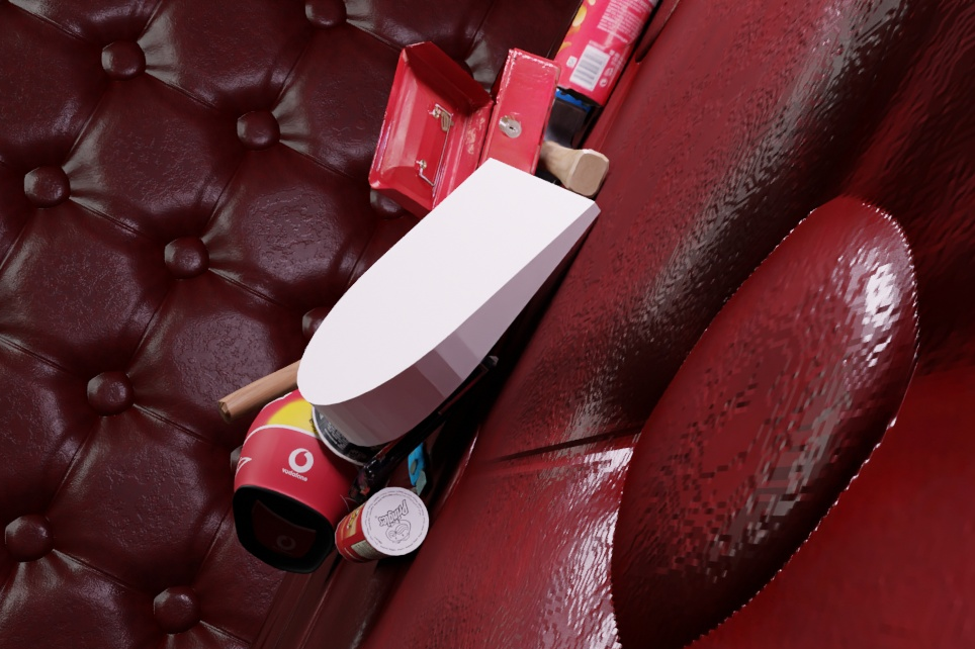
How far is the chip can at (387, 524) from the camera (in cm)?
81.0
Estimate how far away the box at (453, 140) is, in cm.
91.0
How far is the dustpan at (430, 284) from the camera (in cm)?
76.1
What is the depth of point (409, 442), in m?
0.76
